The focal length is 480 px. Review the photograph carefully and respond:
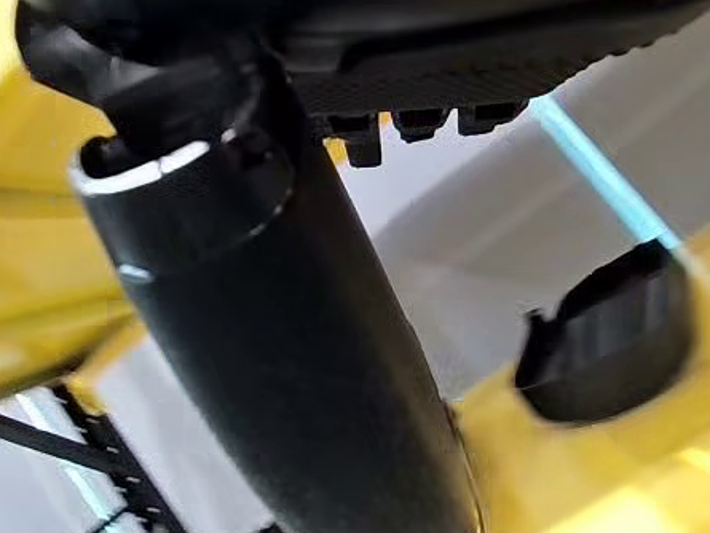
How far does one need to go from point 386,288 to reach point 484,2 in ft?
0.123

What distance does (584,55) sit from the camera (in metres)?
0.061

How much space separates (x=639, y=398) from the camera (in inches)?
11.83

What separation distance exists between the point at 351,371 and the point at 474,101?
4.5 cm

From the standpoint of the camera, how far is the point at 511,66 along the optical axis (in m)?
0.062

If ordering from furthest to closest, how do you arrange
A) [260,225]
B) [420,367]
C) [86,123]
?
[86,123], [420,367], [260,225]

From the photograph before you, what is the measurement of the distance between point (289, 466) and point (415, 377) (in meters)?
0.021

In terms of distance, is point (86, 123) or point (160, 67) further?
point (86, 123)

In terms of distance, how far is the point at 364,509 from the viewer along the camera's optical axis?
73mm

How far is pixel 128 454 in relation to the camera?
81.5 centimetres

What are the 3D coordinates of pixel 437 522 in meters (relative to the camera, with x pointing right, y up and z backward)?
(0.013, -0.041, -0.081)

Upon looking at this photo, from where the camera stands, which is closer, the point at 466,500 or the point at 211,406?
the point at 211,406

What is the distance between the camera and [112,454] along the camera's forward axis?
80.6cm

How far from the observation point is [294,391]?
0.062 meters

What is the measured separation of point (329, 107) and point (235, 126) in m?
0.024

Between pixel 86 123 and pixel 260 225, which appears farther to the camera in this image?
pixel 86 123

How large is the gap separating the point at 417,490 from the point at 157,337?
4.5cm

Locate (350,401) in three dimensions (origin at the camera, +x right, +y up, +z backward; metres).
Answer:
(-0.001, -0.017, -0.065)

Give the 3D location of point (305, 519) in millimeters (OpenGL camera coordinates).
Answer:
(-7, -37, -74)

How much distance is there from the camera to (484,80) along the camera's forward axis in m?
0.066

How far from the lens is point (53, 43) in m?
0.054

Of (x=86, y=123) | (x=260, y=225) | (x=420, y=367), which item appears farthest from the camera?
(x=86, y=123)
